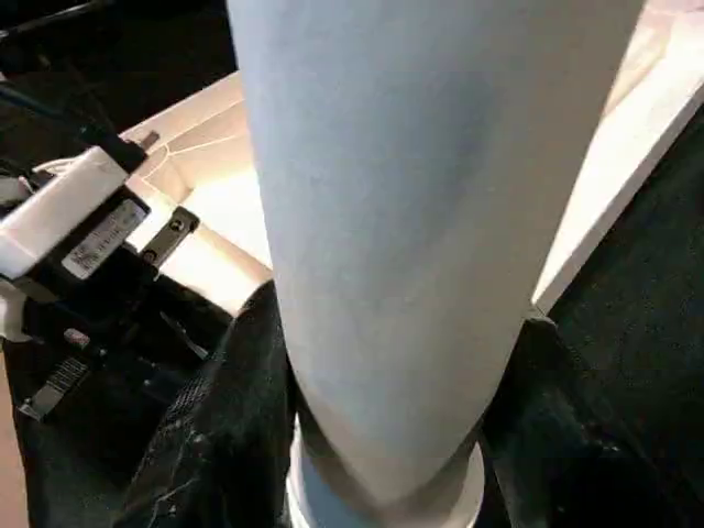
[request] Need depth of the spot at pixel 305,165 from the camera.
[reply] 4.9 cm from the camera.
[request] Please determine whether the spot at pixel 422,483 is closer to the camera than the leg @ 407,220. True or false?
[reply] False
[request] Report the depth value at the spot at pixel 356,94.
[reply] Depth: 4.2 cm.
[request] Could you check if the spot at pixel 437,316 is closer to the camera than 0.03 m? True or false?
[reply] False
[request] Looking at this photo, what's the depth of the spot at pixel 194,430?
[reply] Around 6.0 cm.
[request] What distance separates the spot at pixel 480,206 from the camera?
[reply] The depth is 4.9 cm.
